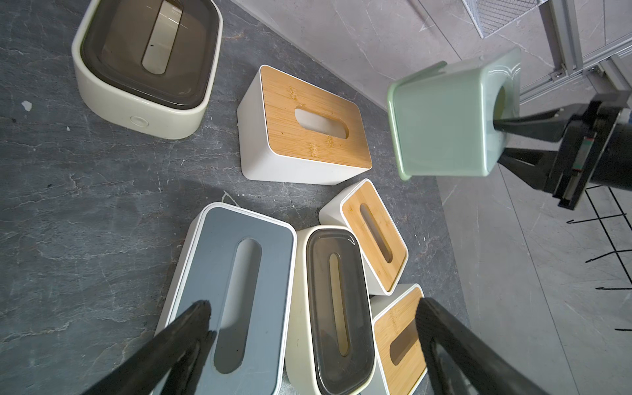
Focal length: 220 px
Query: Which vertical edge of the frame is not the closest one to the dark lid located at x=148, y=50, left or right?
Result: Right.
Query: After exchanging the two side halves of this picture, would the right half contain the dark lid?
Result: Yes.
